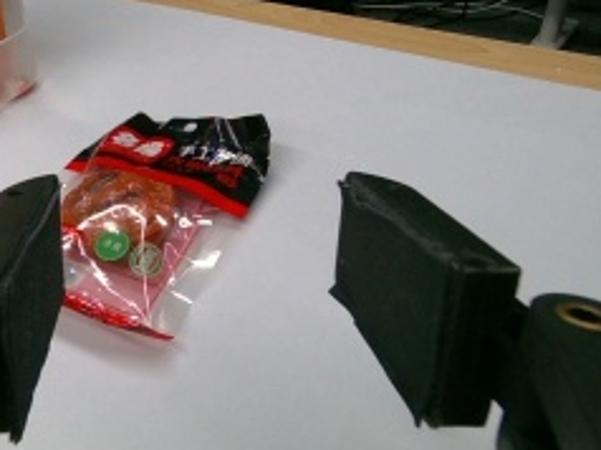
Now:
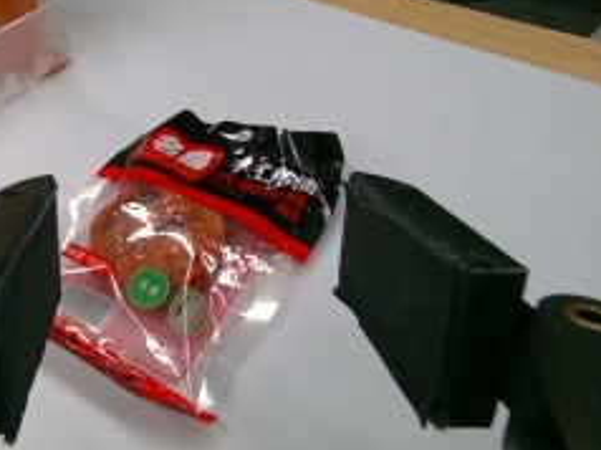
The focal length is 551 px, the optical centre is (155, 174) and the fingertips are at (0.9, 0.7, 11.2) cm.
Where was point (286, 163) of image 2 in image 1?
[225, 143]
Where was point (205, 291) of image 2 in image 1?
[161, 245]
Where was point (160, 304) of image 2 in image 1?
[122, 256]
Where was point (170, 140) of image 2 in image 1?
[127, 136]
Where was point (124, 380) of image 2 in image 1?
[93, 315]
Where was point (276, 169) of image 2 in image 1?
[217, 149]
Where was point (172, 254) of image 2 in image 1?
[131, 218]
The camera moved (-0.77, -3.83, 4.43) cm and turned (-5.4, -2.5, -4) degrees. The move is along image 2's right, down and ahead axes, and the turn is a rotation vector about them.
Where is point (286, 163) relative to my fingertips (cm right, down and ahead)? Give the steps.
In image 1: (225, 143)
Lens distortion: small
With the camera's turn undone = (225, 143) rotated by (5.4, 2.5, 4) degrees = (254, 96)
Disparity in y = 96 - 163 = -67 px
Pixels from centre = 96 - 174 = -78 px
Depth = (focal length × move down - pixels from centre × move ahead) / disparity = (551 × (-3.83) - (-78) × 4.43) / (-67) = (-2110.33 - (-345.54)) / (-67) = -1764.79 / (-67) = 26.3 cm
Right of the camera = (x - centre x) × depth / focal length = (286 - 155) × 26.3 / 551 = 6.3 cm
Down from the camera = (y - centre y) × depth / focal length = (163 - 174) × 26.3 / 551 = -0.5 cm
From the fingertips = (right, down, depth) - fingertips = (6.3, -0.5, 26.3) - (0.9, 0.7, 11.2) = (5.4, -1.2, 15.1) cm
Between the fingers? no
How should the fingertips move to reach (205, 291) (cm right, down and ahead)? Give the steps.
In image 1: (161, 245)
Lens distortion: small
With the camera's turn undone = (161, 245) rotated by (5.4, 2.5, 4) degrees = (182, 194)
Disparity in y = 194 - 291 = -97 px
Pixels from centre = 194 - 174 = 20 px
Depth = (focal length × move down - pixels from centre × move ahead) / disparity = (551 × (-3.83) - 20 × 4.43) / (-97) = (-2110.33 - 88.6) / (-97) = -2198.93 / (-97) = 22.7 cm
Right of the camera = (x - centre x) × depth / focal length = (205 - 155) × 22.7 / 551 = 2.1 cm
Down from the camera = (y - centre y) × depth / focal length = (291 - 174) × 22.7 / 551 = 4.8 cm
From the fingertips = (right, down, depth) - fingertips = (2.1, 4.8, 22.7) - (0.9, 0.7, 11.2) = (1.2, 4.1, 11.5) cm
Between the fingers? no
